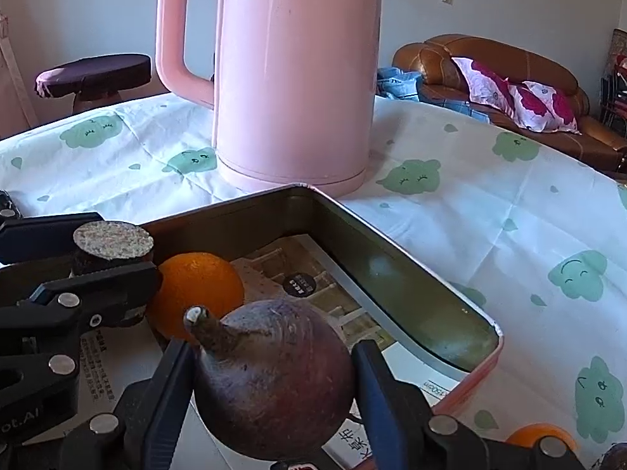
- From this photo, how wide is the round dark purple fruit at (274, 373)?
- About 4.4 cm
- Depth reading at the round dark purple fruit at (274, 373)?
- About 9.3 cm
